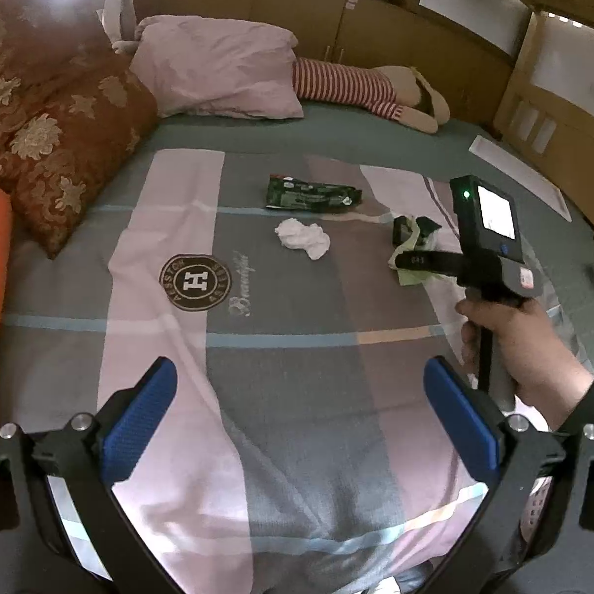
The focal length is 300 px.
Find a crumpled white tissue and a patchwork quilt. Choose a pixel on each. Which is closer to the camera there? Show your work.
Crumpled white tissue: at (302, 237), depth ≈ 37.3 cm
Patchwork quilt: at (262, 332), depth ≈ 29.9 cm
Depths: 29.9 < 37.3
Closer: patchwork quilt
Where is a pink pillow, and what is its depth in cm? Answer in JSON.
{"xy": [218, 71], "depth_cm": 62.3}
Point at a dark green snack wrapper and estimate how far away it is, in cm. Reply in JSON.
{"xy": [314, 194], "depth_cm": 42.9}
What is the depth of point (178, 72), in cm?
58.7
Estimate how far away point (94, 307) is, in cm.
27.0
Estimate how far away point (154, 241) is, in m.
0.347
